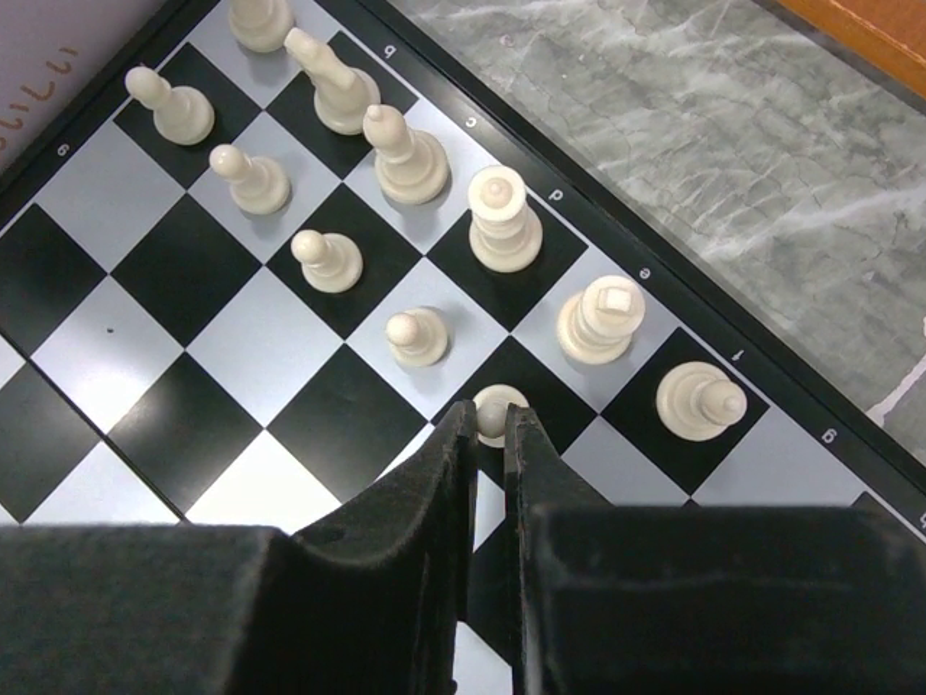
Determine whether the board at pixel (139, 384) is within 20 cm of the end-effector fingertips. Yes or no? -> yes
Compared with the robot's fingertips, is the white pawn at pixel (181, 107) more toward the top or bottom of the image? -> top
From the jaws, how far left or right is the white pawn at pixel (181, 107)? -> left by 3.4 in
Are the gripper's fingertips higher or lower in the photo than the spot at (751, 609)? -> higher
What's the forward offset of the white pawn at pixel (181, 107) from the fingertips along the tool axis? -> 3.0 in
